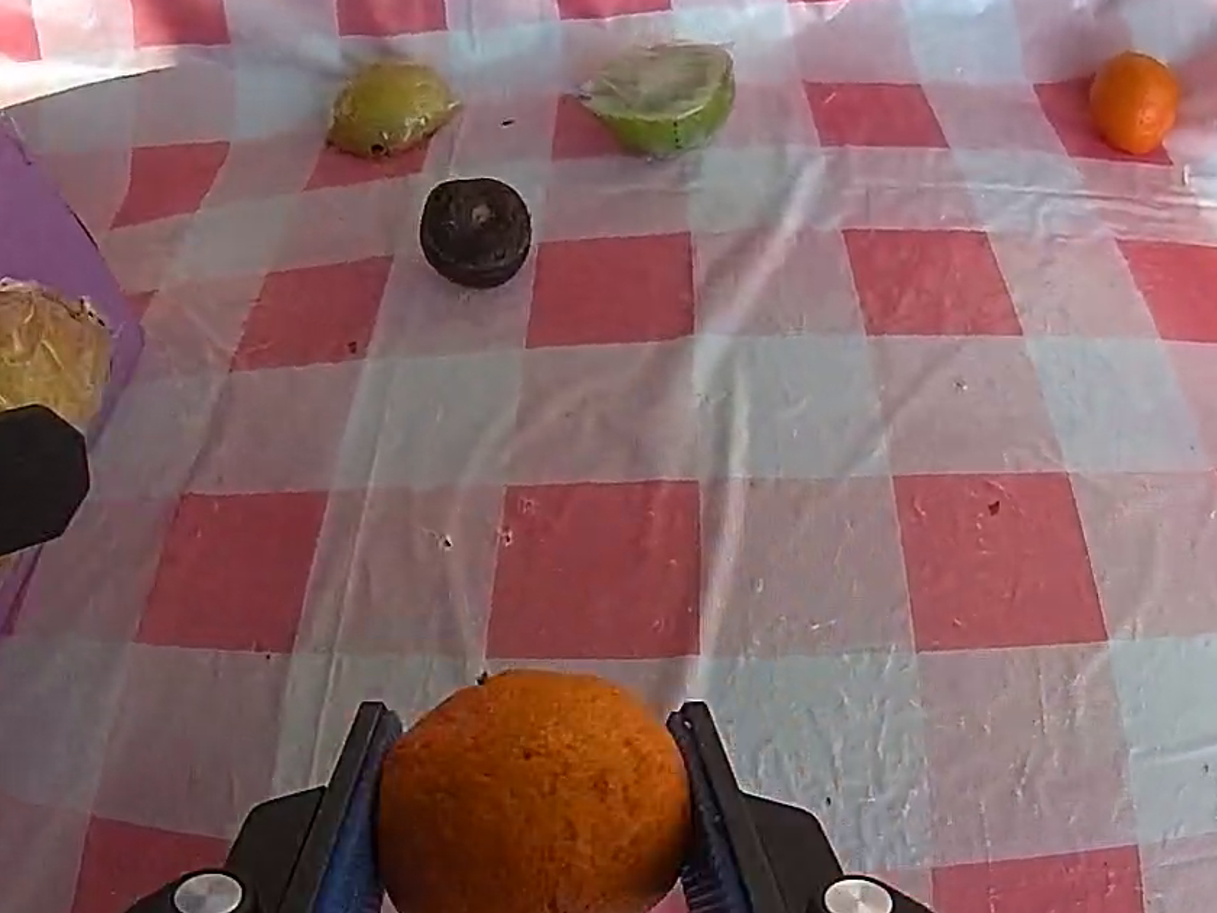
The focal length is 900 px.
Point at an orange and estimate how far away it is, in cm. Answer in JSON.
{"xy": [530, 815], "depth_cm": 8.9}
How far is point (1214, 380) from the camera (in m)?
0.238
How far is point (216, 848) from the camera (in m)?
0.217
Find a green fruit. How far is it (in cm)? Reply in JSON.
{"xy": [659, 102], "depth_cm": 31.5}
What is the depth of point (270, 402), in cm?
30.5
